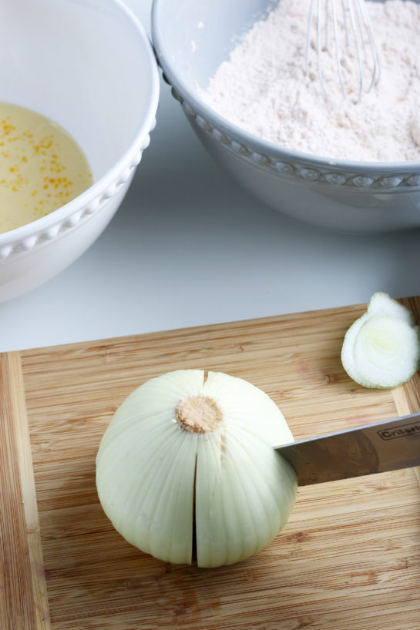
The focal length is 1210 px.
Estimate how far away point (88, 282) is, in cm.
75.1
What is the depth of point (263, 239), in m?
0.770
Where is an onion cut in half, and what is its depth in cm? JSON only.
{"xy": [196, 468], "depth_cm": 59.4}
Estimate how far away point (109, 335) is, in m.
0.725
